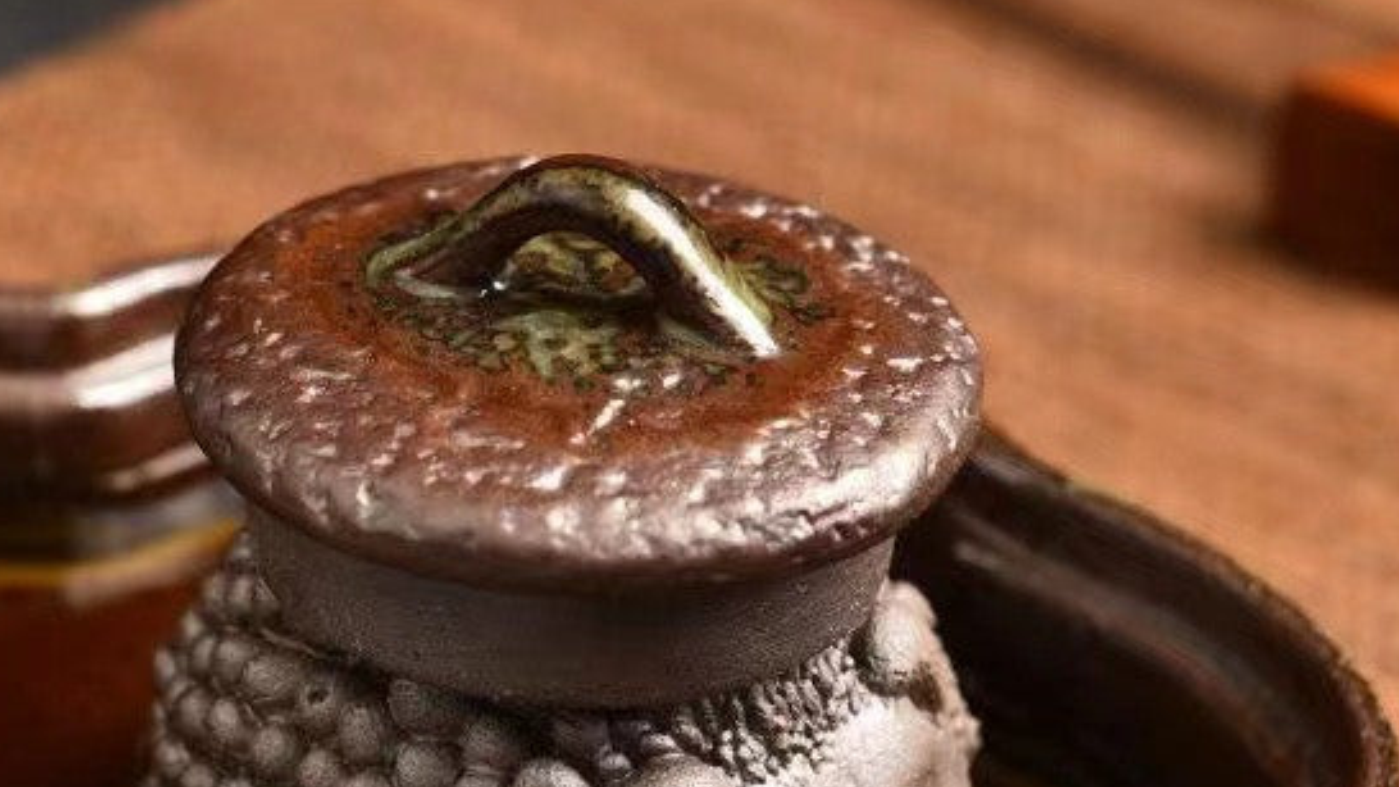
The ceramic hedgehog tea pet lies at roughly 0.295 metres from the camera.
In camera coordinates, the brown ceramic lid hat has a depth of 0.292 metres.
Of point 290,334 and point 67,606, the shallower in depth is point 290,334.
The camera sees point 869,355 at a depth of 0.301 metres.
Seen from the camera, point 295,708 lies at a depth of 0.308 metres.
